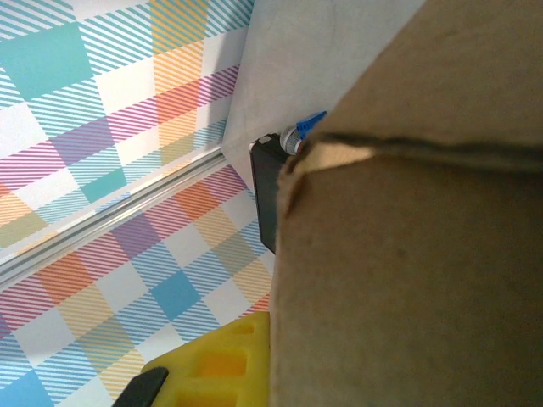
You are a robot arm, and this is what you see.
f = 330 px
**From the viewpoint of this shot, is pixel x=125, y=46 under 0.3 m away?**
no

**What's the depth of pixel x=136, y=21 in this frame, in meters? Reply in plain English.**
The estimated depth of pixel x=136, y=21 from the camera is 0.411 m.

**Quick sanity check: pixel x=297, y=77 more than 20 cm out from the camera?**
yes

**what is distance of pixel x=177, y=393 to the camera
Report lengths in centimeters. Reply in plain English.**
Looking through the camera, pixel x=177, y=393 is about 5.6 cm away.

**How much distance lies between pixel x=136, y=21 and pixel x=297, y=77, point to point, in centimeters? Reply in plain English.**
Pixel x=297, y=77 lies at a distance from pixel x=136, y=21 of about 23.5 cm.

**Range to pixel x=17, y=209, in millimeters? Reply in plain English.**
The z-distance from the camera to pixel x=17, y=209 is 576 mm.

